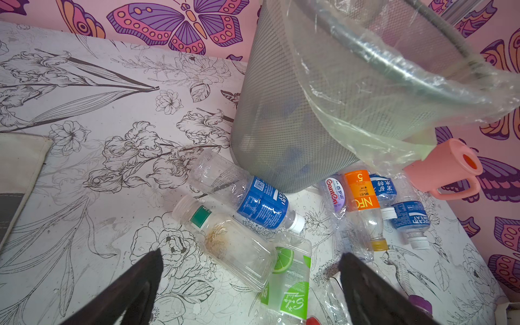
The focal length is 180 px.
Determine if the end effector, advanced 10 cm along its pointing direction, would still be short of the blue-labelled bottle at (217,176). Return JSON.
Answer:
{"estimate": true}
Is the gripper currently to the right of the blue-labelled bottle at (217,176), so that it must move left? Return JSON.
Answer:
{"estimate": true}
